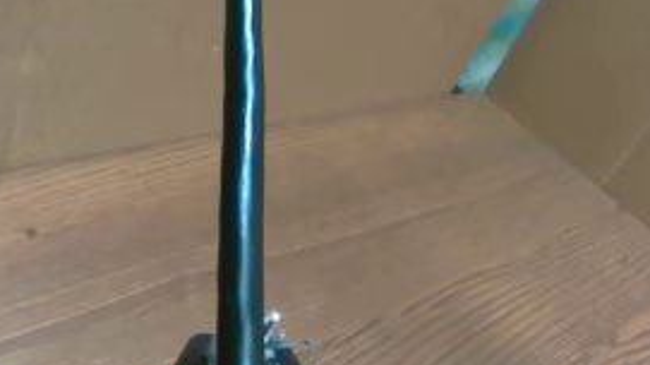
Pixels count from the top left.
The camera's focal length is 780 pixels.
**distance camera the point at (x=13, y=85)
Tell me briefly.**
Measured from the camera, the point at (x=13, y=85) is 60.0 cm away.

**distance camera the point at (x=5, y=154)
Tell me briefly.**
Measured from the camera, the point at (x=5, y=154) is 64.1 cm away.

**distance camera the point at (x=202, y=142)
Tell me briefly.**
Measured from the camera, the point at (x=202, y=142) is 80.3 cm away.

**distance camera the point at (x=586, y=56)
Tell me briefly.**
Measured from the camera, the point at (x=586, y=56) is 106.5 cm away.

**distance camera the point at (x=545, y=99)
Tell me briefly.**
Measured from the camera, the point at (x=545, y=99) is 111.7 cm away.

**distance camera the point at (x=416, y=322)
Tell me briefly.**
Measured from the camera, the point at (x=416, y=322) is 72.8 cm away.

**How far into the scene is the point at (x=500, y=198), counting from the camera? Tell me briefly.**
Seen from the camera, the point at (x=500, y=198) lies at a depth of 95.8 cm.

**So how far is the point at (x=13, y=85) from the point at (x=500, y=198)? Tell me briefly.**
The Euclidean distance from the point at (x=13, y=85) to the point at (x=500, y=198) measures 58.7 cm.

